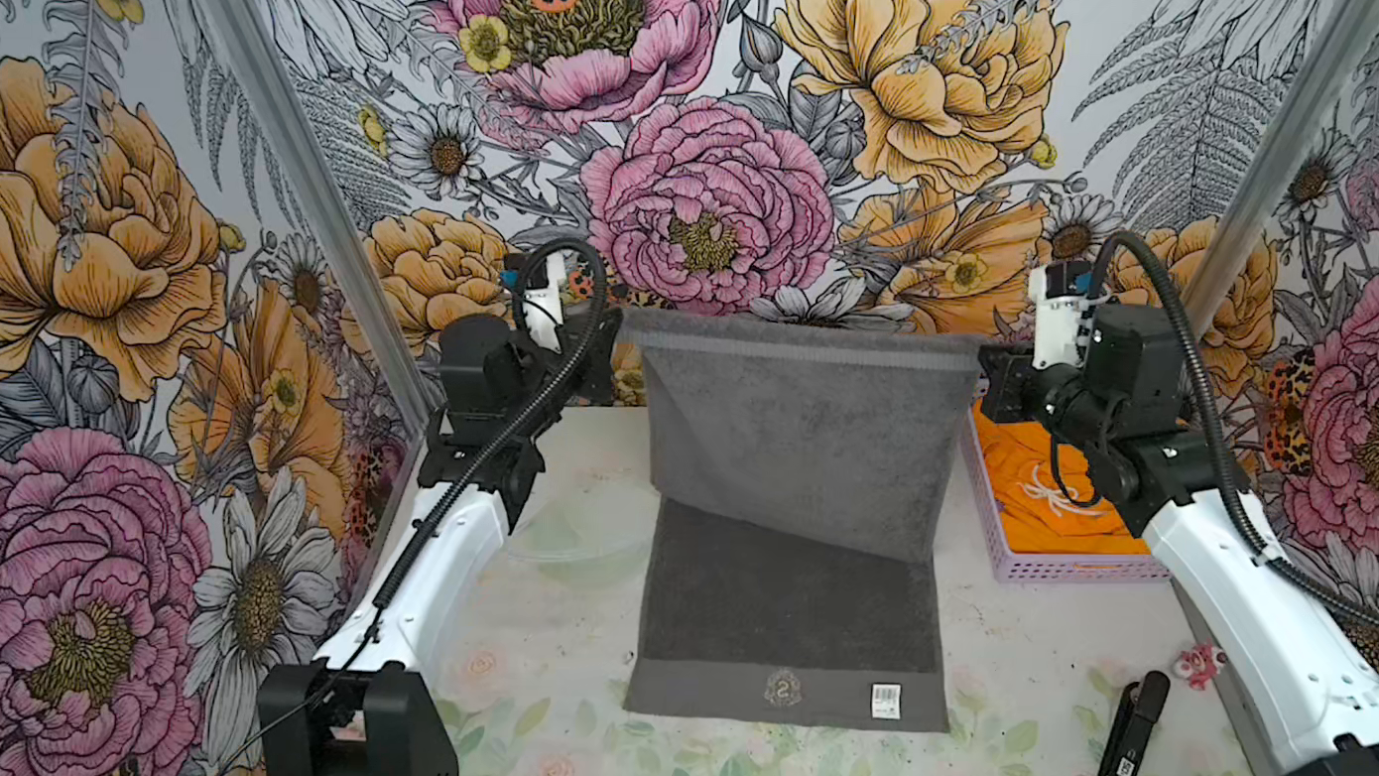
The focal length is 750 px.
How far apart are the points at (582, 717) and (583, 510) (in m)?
0.33
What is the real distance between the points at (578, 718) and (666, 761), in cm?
11.9
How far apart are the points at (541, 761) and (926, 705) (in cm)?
46.1
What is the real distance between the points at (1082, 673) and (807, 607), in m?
0.36
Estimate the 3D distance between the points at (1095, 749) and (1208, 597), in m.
0.46
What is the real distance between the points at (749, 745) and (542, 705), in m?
0.26
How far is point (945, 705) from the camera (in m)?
0.92
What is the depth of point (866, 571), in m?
1.03
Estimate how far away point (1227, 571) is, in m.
0.49
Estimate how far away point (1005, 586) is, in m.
1.03
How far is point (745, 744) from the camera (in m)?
0.89
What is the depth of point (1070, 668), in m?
0.95
